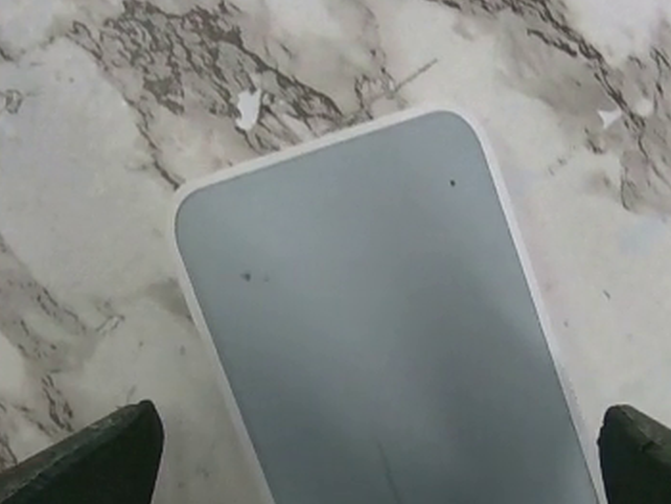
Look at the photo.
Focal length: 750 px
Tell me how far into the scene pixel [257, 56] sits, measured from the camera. About 17.7 centimetres
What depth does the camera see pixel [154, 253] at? About 17.4 centimetres
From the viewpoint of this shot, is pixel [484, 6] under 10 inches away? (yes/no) Yes
